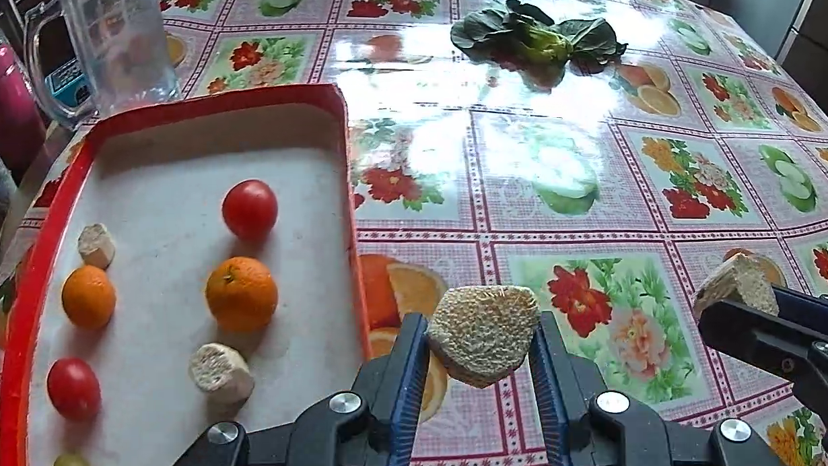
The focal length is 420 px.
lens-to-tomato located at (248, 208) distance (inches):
7
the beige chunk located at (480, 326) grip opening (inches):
1
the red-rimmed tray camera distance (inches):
9
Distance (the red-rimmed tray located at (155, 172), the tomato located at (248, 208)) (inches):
4
